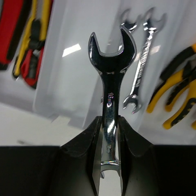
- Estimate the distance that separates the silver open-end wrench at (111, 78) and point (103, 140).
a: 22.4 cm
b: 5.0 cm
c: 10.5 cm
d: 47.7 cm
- b: 5.0 cm
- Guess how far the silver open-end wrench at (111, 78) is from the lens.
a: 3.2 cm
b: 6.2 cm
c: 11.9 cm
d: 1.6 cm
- c: 11.9 cm
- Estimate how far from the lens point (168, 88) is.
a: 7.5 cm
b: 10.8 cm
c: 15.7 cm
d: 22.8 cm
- d: 22.8 cm
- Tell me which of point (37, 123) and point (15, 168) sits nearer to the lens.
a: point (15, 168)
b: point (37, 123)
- a: point (15, 168)
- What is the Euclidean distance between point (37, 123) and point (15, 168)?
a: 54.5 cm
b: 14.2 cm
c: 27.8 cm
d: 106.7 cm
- c: 27.8 cm
